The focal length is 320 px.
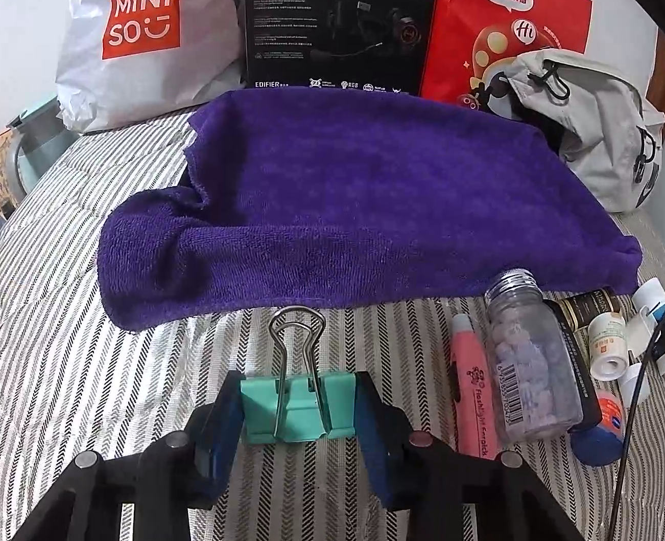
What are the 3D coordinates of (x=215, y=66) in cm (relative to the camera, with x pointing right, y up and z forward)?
(-12.4, 23.6, 28.4)

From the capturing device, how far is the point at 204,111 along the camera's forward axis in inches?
9.23

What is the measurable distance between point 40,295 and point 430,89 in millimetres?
438

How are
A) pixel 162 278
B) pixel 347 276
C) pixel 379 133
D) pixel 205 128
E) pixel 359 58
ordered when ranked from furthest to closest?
pixel 359 58, pixel 379 133, pixel 205 128, pixel 347 276, pixel 162 278

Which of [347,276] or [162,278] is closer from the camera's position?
[162,278]

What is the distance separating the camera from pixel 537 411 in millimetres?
102

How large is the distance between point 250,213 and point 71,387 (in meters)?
0.141

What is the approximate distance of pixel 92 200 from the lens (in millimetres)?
198

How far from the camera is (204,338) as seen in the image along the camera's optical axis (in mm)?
133

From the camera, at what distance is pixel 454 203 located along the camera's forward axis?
8.36 inches

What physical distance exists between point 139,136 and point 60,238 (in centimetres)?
15.8

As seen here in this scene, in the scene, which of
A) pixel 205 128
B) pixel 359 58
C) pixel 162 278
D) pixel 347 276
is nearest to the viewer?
pixel 162 278

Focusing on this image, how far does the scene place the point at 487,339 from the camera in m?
0.147

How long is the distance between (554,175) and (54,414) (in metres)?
0.430

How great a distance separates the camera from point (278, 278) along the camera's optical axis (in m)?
0.136

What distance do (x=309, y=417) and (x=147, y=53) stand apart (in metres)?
0.345

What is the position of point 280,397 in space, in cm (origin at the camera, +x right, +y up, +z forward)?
(-1.8, -4.5, 10.3)

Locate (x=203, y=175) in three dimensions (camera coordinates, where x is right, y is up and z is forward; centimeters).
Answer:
(-7.1, 5.5, 16.1)

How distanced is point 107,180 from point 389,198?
0.771 ft

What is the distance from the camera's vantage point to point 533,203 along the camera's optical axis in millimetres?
237

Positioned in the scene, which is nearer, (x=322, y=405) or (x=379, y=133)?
(x=322, y=405)

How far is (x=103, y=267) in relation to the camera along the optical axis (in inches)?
4.14

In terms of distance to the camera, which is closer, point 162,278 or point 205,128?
point 162,278
